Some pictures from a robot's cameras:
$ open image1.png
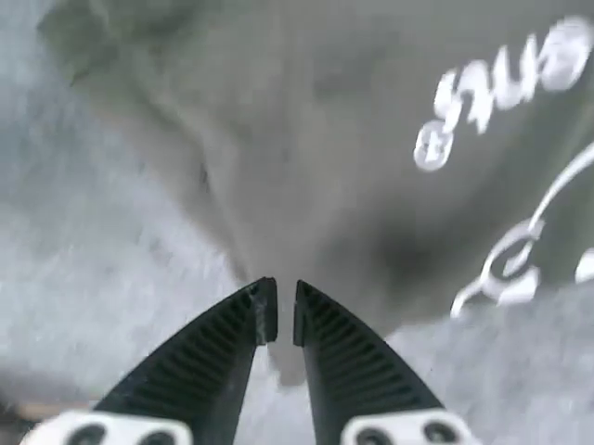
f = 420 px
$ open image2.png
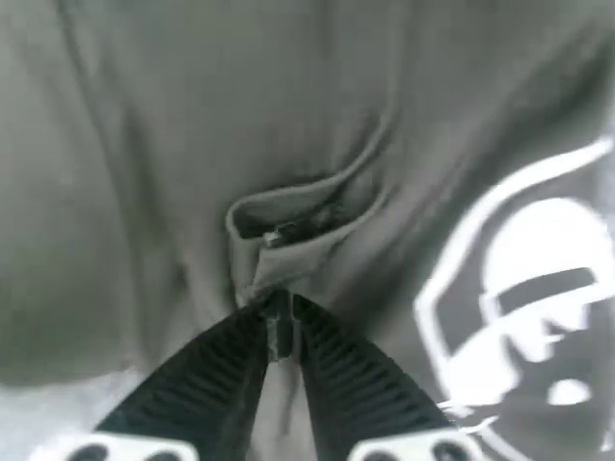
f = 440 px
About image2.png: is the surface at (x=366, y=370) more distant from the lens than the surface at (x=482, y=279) No
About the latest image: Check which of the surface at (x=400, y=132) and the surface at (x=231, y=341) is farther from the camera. surface at (x=400, y=132)
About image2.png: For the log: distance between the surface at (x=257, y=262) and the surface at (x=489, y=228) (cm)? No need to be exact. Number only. 7
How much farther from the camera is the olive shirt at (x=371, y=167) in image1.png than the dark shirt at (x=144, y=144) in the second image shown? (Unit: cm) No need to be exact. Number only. 5
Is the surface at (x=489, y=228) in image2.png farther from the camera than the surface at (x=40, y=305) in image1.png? No
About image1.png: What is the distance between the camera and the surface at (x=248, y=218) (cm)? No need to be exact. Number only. 18
